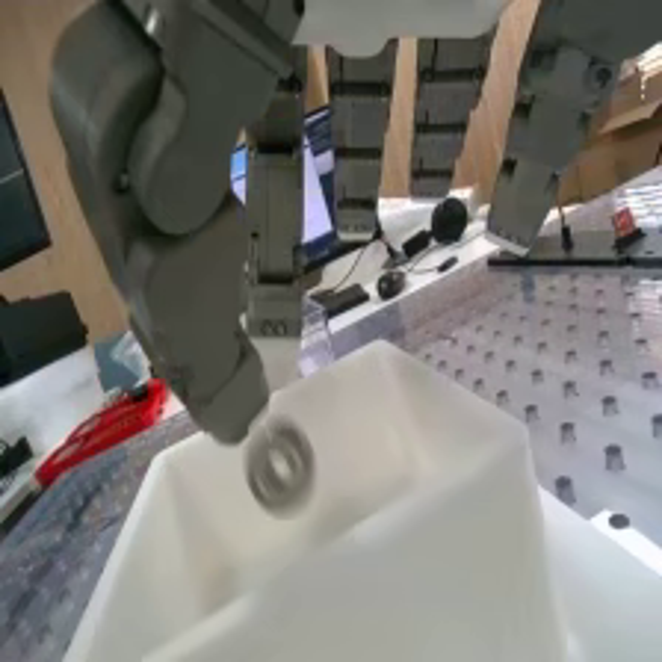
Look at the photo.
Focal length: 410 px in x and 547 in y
the point at (495,356) z distance from camera = 27.9 cm
measured distance the point at (317,169) to the point at (515,545) = 110.0 cm
sensor-to-point at (625,110) distance = 270.1 cm
the point at (317,169) distance from viewpoint = 112.5 cm
larger camera distance the point at (515,545) or the point at (406,447) = The point at (406,447)
the point at (642,149) depth value = 259.4 cm
